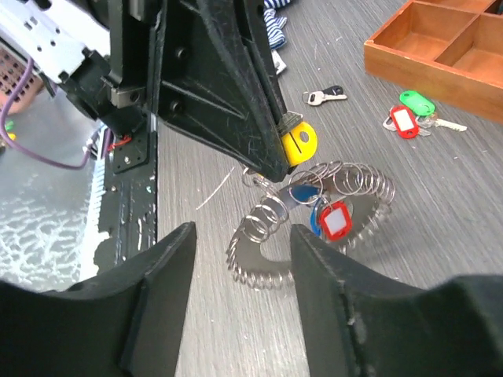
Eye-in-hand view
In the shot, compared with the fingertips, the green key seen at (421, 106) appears higher.
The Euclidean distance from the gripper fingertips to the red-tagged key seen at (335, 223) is 0.094 m.
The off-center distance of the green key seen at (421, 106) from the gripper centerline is 0.211 m to the right.
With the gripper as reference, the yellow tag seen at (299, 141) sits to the right.
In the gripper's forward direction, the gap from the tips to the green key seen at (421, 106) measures 0.232 m.
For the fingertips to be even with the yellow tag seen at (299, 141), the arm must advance 0.035 m.
